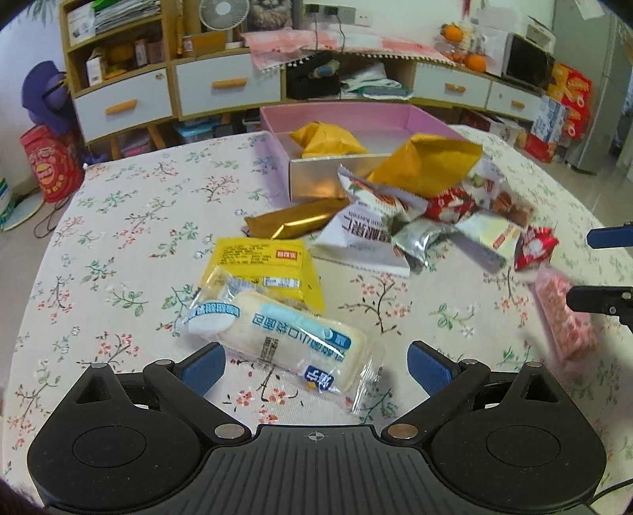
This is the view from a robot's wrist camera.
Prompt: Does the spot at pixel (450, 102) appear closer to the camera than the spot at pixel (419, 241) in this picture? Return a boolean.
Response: False

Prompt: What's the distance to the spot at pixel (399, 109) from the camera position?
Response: 0.420 m

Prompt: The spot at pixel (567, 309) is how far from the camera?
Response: 0.166 m

